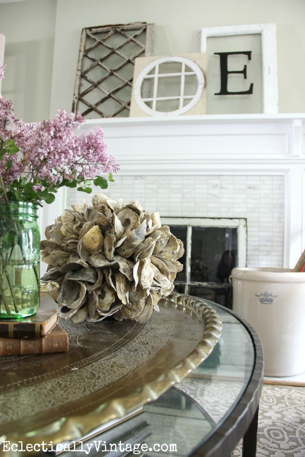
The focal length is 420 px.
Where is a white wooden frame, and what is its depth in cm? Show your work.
Location: (266, 56)
Endpoints: (230, 25), (277, 112)
Size in the image = √((277 - 230)² + (112 - 25)²) = 99 px
Actual size ≈ 60.9 cm
Depth = focal length × actual size / size in the image = 420 × 60.9 / 99 = 258.4 cm
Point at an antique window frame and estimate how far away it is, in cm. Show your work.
Location: (111, 71)
Endpoints: (83, 114), (135, 22)
Size in the image = √((135 - 83)² + (114 - 22)²) = 106 px
Actual size ≈ 70.2 cm
Depth = focal length × actual size / size in the image = 420 × 70.2 / 106 = 278.2 cm
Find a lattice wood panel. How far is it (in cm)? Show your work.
Location: (109, 68)
Endpoints: (87, 117), (128, 24)
Size in the image = √((128 - 87)² + (117 - 24)²) = 102 px
Actual size ≈ 68.3 cm
Depth = focal length × actual size / size in the image = 420 × 68.3 / 102 = 281.2 cm
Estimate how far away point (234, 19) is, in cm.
274.1
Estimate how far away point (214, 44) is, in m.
2.718
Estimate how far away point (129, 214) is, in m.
1.312
